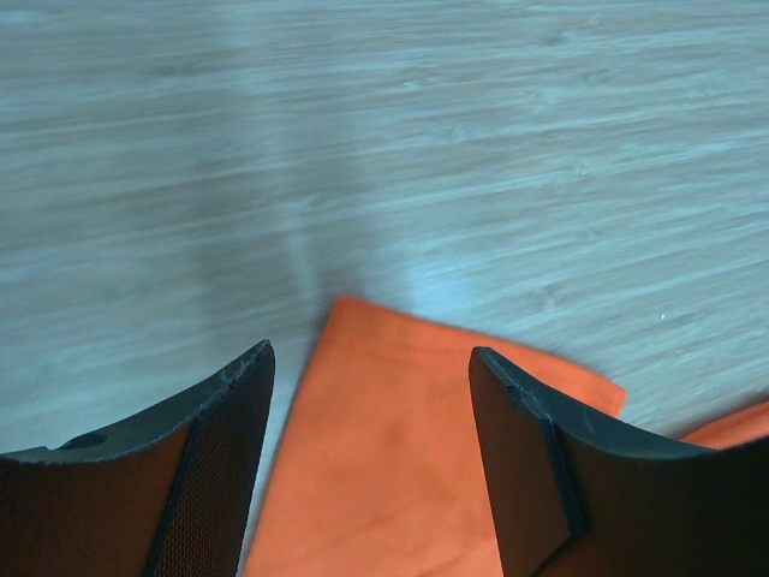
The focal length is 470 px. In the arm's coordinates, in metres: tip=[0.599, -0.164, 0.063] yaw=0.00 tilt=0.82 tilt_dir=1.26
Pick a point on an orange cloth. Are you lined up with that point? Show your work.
Orange cloth: at (377, 489)
Going straight down, the gripper lands at: (345, 327)
Gap right in the picture ≈ 0.014 m
Gap up in the picture ≈ -0.072 m
Picture right, in the arm's axes = (cos(yaw), sin(yaw)) = (cos(0.00), sin(0.00)) = (1.000, 0.000)
Picture up, in the arm's axes = (-sin(yaw), cos(yaw)) = (0.000, 1.000)
Move = gap right · picture right + gap up · picture up = 0.014 · (1.000, 0.000) + (-0.072) · (0.000, 1.000) = (0.014, -0.072) m
New position = tip + move = (0.599, -0.164) + (0.014, -0.072) = (0.613, -0.236) m
Length of the move = √(0.014² + (-0.072)²) = 0.073 m
Lined up (within 0.02 m)? 0.073 ≥ 0.02, so no
